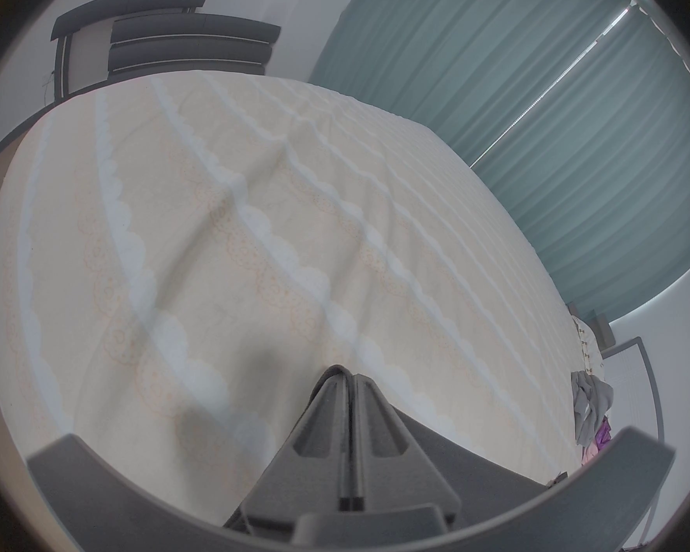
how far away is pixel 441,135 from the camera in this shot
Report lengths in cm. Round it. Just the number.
111
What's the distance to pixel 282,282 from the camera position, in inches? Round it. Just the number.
4
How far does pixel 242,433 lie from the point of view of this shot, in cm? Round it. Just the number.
7
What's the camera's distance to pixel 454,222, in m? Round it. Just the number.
0.29
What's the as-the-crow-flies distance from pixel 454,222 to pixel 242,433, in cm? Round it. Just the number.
35
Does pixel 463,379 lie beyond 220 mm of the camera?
no
